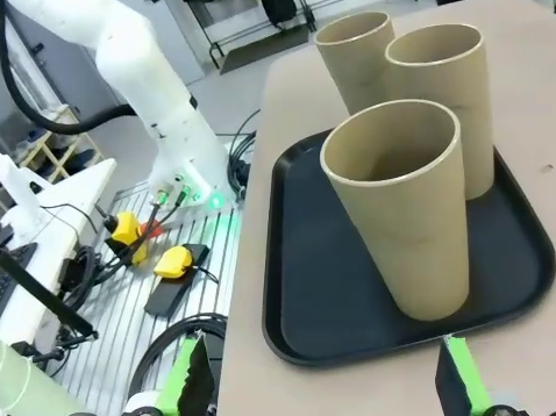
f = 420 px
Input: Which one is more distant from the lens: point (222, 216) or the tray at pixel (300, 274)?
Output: Probably point (222, 216).
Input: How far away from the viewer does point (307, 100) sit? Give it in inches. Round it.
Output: 29in from the camera.
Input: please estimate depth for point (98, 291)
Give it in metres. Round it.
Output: Depth: 0.85m.
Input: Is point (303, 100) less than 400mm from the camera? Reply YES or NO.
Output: NO.
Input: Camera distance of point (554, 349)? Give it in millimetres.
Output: Roughly 241mm.
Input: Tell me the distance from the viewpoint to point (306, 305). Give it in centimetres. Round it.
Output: Maybe 40cm.
